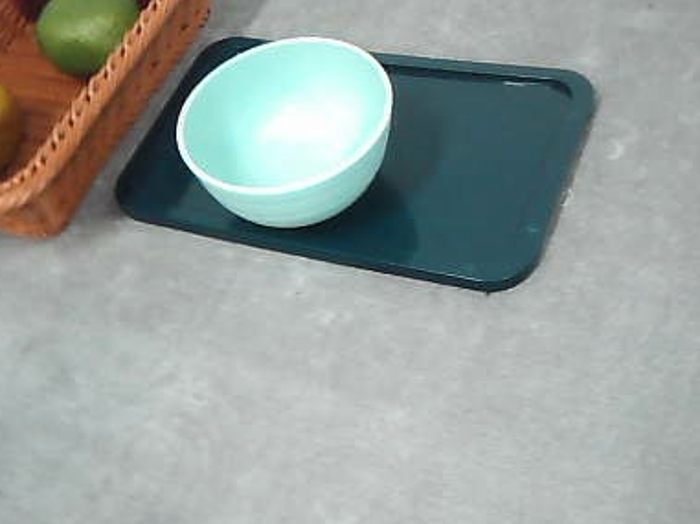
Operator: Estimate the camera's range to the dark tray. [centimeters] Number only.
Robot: 47.4
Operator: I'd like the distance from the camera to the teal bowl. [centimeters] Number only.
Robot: 50.4
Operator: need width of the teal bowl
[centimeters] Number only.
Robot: 11.8
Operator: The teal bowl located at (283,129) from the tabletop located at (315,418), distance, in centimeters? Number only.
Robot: 19.3
